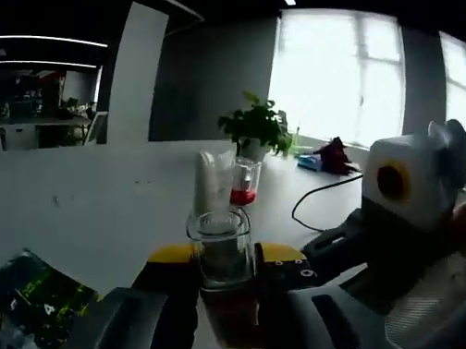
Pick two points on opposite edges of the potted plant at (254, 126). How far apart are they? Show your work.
Actual span ≈ 31.5 cm
Opposite edges: (237, 110), (279, 151)
Apparent span = √((279 - 237)² + (151 - 110)²) = 59 px
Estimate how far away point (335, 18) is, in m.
1.843
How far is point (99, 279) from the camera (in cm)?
17.5
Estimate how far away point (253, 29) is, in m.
2.479
